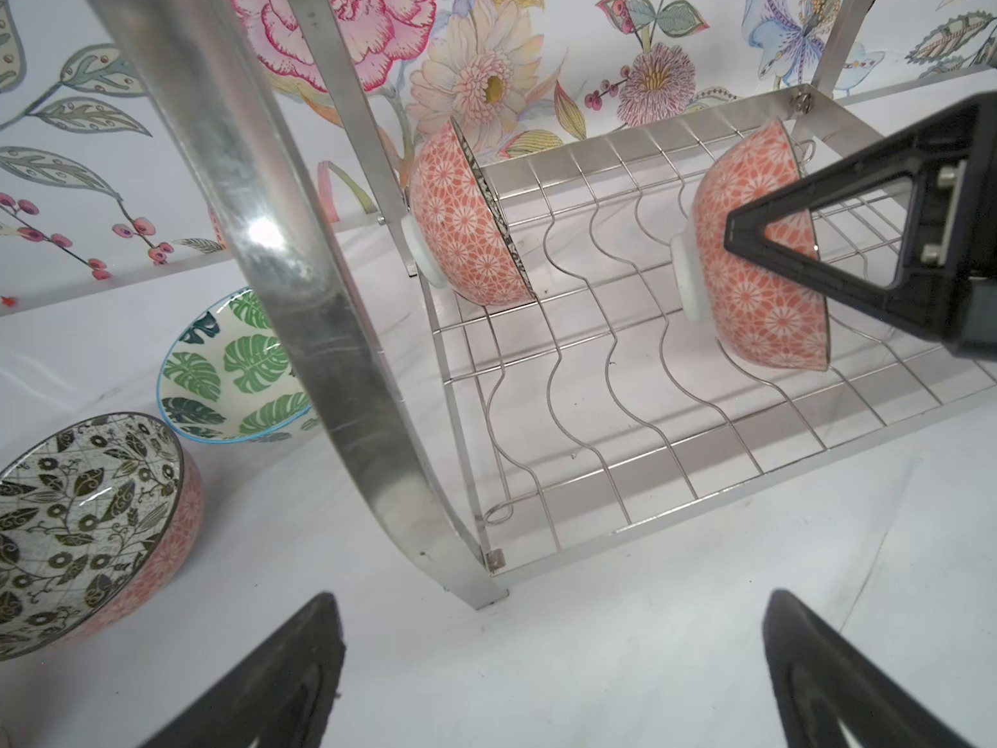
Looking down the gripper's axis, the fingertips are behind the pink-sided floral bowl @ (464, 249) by 0.185 metres.
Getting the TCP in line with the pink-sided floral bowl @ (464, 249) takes 0.051 metres to the left and 0.036 metres up.
